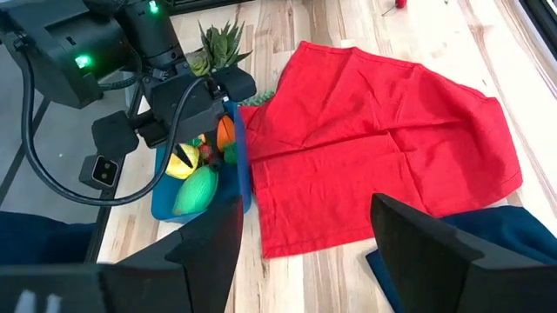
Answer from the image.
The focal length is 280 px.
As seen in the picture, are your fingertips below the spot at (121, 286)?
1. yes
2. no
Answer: 2.
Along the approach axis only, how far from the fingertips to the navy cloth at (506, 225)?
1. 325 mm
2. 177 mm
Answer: 2.
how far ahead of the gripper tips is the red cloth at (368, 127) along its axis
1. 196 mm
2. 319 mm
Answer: 2.
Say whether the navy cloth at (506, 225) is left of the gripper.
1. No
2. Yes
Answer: 1.
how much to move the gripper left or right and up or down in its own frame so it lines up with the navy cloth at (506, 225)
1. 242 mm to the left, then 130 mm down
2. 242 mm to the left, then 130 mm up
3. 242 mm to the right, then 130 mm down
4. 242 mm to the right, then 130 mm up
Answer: 3.
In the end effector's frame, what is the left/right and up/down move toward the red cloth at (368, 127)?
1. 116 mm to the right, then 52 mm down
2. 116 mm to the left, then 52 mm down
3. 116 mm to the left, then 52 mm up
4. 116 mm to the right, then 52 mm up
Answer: 1.
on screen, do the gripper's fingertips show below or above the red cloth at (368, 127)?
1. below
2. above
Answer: 1.
